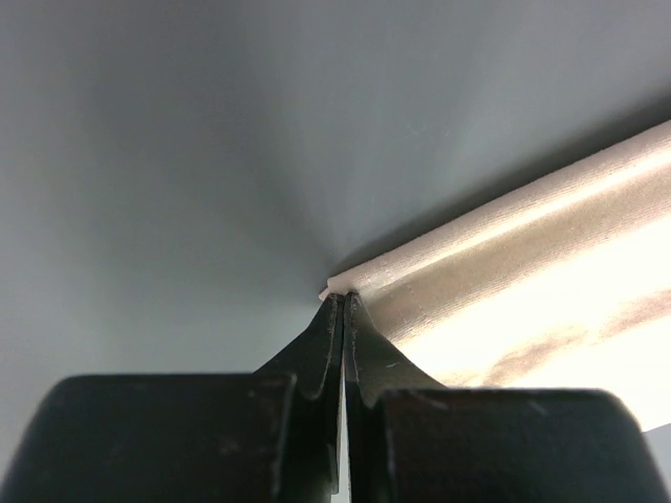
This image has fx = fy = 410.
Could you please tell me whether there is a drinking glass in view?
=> No, there is no drinking glass in view.
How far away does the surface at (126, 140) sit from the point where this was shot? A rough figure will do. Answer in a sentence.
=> The image puts the surface at (126, 140) at a depth of 105 mm.
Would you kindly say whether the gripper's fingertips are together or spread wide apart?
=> Together at the tips
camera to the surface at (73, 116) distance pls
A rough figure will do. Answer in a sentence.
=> Along the camera's viewing axis, the surface at (73, 116) is 100 mm out.
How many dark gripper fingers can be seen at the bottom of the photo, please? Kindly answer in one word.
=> Two
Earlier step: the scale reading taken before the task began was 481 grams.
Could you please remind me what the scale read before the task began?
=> The scale read 481 grams before the task began.
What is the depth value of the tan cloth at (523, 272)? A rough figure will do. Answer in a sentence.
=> The tan cloth at (523, 272) sits 145 mm from the camera.
